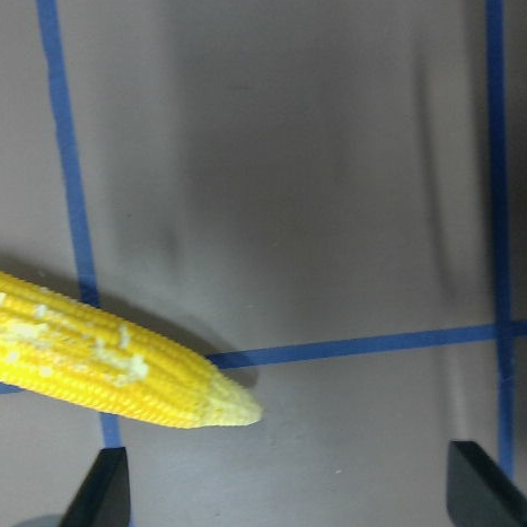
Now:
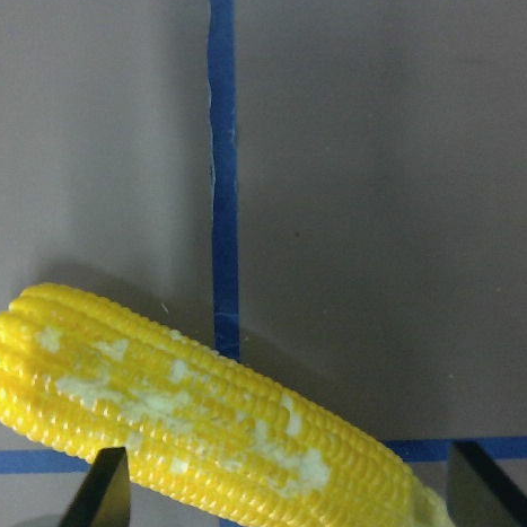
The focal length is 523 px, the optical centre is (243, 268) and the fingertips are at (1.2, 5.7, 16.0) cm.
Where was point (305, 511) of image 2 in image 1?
[133, 395]
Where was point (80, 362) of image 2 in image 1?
out of view
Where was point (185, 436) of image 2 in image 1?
[46, 351]
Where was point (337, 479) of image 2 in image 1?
[154, 372]
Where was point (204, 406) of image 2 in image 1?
[58, 332]
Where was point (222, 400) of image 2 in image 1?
[72, 327]
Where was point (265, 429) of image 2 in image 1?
[103, 344]
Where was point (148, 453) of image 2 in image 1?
[23, 364]
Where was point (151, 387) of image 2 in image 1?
[22, 322]
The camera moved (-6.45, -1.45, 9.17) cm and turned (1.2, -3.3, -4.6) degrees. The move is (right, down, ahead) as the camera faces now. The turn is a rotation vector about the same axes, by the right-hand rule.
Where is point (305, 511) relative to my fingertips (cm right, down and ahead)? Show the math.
Same point in image 1: (133, 395)
Lens distortion: small
Corrected for the turn = (133, 395) rotated by (-1.2, 3.3, 4.6) degrees = (153, 397)
Shift in x = 153 − 305 = -152 px
Pixels from centre = 153 − 243 = -90 px
Depth = (focal length × move right − pixels from centre × move ahead) ÷ shift = (523 × (-6.45) − (-90) × 9.17) ÷ (-152) = (-3373.35 − (-825.3)) ÷ (-152) = -2548.05 ÷ (-152) = 16.8 cm
Right of the camera = (x − centre x) × depth ÷ focal length = (305 − 243) × 16.8 ÷ 523 = 2.0 cm
Down from the camera = (y − centre y) × depth ÷ focal length = (511 − 268) × 16.8 ÷ 523 = 7.8 cm
From the fingertips = (right, down, depth) − fingertips = (2.0, 7.8, 16.8) − (1.2, 5.7, 16.0) = (0.8, 2.1, 0.8) cm
Between the fingers? no
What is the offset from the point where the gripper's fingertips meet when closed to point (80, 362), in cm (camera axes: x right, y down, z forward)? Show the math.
Same point in image 1: out of view, so can't triangulate
Depth by eye ≈ 16.4 cm
Right of the camera = (x − centre x) × depth ÷ focal length = (80 − 243) × 16.4 ÷ 523 = -5.1 cm
Down from the camera = (y − centre y) × depth ÷ focal length = (362 − 268) × 16.4 ÷ 523 = 2.9 cm
From the fingertips = (right, down, depth) − fingertips = (-5.1, 2.9, 16.4) − (1.2, 5.7, 16.0) = (-6.3, -2.8, 0.4) cm
Between the fingers? no
